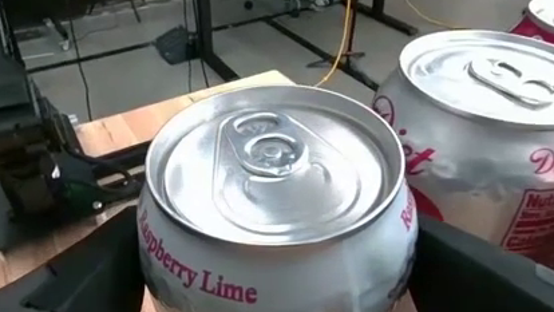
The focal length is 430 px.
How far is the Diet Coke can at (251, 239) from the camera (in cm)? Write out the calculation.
Physical size: about 5.6 cm
Opposite edges: (139, 239), (415, 239)
Size in the image = 415 - 139 = 276 px
Distance from the camera = focal length * physical size / size in the image = 430 * 5.6 / 276 = 8.7 cm
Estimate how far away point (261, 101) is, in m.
0.106
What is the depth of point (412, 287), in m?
0.098
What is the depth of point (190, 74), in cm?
252.5
